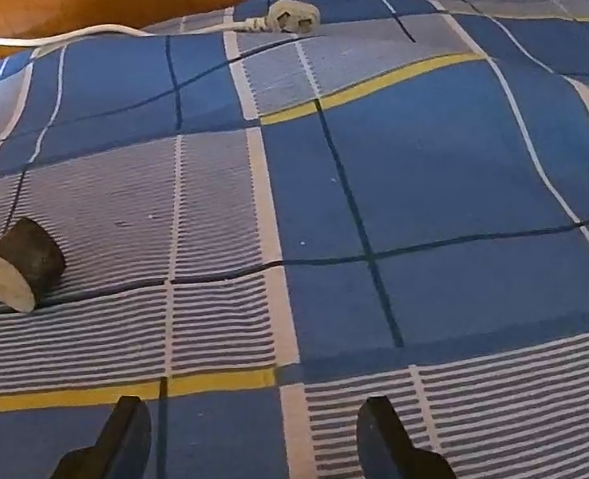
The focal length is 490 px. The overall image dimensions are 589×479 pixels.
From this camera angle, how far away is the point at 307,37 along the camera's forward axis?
0.270 meters

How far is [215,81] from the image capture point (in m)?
0.279

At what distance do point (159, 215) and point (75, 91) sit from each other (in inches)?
6.58

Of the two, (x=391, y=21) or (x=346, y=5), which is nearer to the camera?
(x=391, y=21)

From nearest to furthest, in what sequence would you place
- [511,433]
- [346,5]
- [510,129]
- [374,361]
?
[511,433] → [374,361] → [510,129] → [346,5]

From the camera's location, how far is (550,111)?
0.214 meters

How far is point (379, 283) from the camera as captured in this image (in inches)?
6.89

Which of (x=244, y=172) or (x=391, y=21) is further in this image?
(x=391, y=21)

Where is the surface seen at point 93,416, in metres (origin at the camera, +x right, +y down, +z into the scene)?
(-0.065, 0.058, 0.144)

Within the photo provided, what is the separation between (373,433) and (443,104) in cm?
18.1

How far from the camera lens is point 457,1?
38.4 cm

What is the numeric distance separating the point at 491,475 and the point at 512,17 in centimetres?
37.1

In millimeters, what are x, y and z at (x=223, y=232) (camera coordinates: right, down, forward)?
(-29, -3, 203)

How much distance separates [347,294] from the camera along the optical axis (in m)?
0.173

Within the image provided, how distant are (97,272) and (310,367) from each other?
0.100 m

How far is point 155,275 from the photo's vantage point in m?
0.187

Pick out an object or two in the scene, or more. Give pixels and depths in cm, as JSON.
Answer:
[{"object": "plug", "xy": [286, 17], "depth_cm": 32.5}]

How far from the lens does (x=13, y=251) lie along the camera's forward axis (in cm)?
16.7
